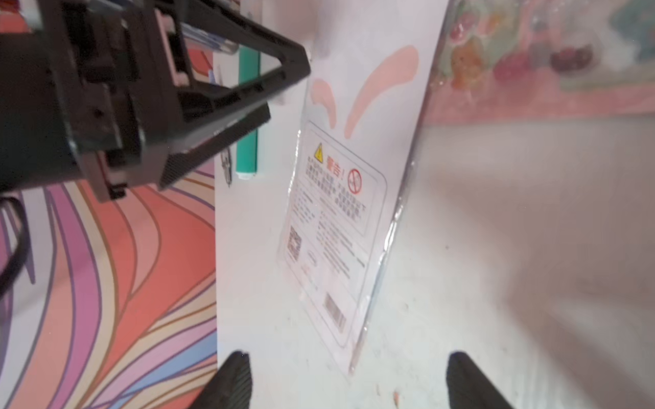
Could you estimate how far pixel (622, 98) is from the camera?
0.079 meters

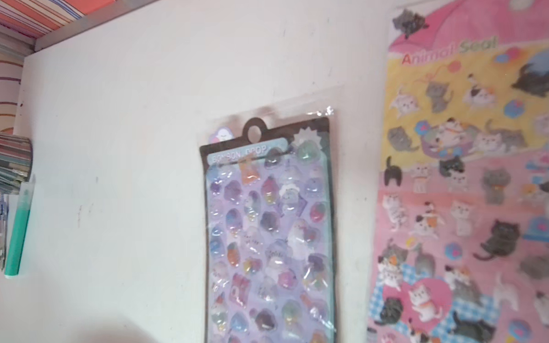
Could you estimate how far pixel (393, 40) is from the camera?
0.162 meters

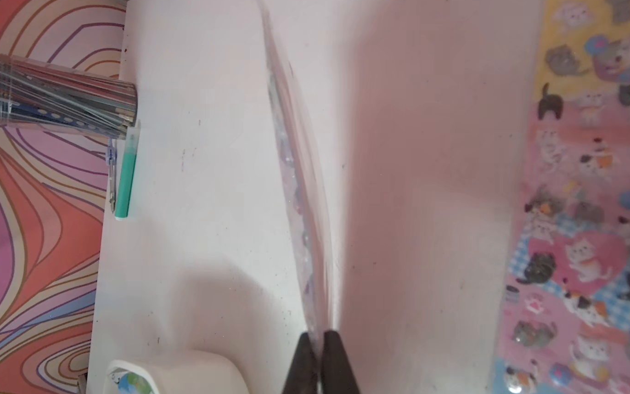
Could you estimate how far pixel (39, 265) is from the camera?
0.576 meters

